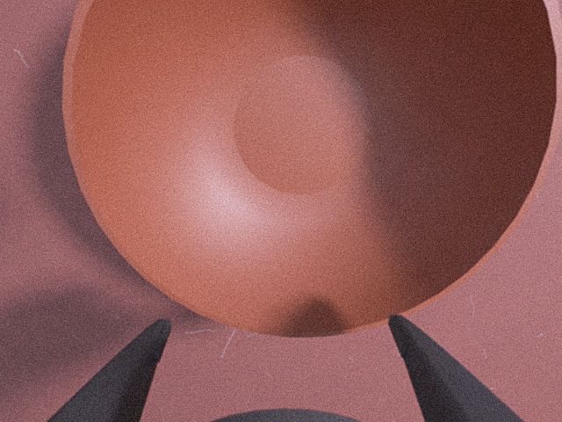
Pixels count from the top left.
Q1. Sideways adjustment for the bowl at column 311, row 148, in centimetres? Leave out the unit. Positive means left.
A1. -1.7

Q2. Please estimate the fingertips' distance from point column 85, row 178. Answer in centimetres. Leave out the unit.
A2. 9.4

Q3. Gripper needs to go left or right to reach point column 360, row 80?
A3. right

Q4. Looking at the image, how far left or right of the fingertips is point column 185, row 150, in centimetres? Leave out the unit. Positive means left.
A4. 4.6

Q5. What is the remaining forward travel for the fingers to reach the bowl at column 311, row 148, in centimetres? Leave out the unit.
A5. 6.7

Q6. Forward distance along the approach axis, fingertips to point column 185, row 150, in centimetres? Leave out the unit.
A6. 5.7

